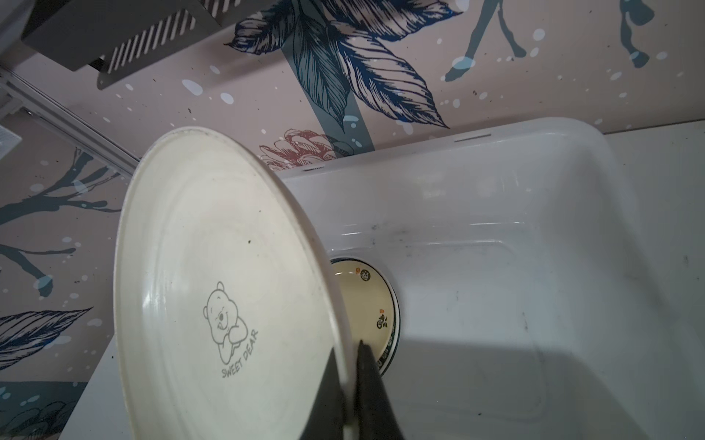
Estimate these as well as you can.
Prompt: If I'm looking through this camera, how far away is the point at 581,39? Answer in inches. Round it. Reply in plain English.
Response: From the viewpoint of this photo, the point at 581,39 is 12 in away.

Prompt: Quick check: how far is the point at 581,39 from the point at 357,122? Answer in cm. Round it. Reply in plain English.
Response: The vector from the point at 581,39 to the point at 357,122 has a length of 32 cm.

